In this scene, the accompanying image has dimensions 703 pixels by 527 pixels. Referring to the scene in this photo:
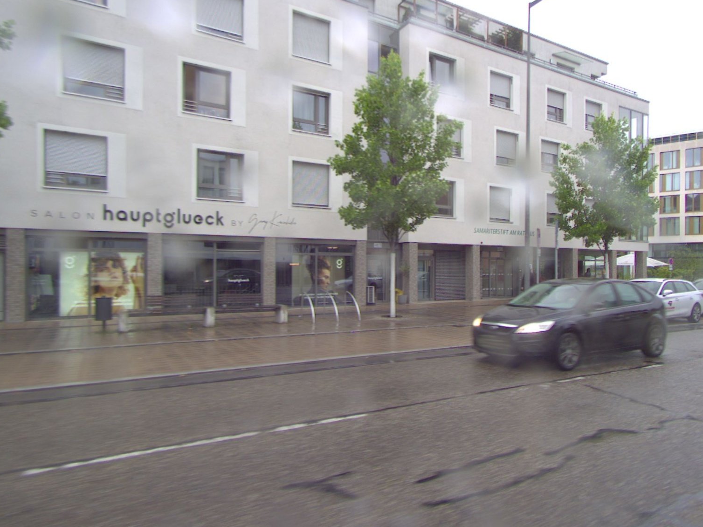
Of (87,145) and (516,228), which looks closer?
(87,145)

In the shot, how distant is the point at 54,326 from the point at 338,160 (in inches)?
418

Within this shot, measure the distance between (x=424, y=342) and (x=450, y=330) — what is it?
2.32 m

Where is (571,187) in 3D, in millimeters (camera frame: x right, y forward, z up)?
(13678, 28055, 4555)

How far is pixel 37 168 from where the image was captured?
1492 cm

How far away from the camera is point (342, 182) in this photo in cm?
1742

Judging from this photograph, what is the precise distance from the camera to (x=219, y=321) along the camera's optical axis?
44.9 feet

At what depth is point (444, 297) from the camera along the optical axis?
2324 cm

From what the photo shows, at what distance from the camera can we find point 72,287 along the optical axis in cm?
1569

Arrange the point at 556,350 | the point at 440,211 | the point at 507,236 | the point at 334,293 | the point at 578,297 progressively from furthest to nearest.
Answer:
1. the point at 507,236
2. the point at 440,211
3. the point at 334,293
4. the point at 578,297
5. the point at 556,350

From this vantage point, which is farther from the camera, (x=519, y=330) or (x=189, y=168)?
(x=189, y=168)

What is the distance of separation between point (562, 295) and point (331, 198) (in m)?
13.5

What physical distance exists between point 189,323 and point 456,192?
15113 mm

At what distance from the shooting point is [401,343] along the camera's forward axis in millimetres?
9823

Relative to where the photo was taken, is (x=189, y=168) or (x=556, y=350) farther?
(x=189, y=168)

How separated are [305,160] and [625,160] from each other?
15163 mm

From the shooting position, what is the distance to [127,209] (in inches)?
637

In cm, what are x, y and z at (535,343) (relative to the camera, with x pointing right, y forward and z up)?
(320, 784, -133)

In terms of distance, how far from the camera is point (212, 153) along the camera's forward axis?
58.8ft

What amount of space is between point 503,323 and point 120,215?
44.6ft

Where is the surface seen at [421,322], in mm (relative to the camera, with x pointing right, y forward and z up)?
(2141, 13989, -1726)

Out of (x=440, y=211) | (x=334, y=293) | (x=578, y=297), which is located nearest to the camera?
(x=578, y=297)

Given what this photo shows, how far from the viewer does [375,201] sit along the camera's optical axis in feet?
49.7
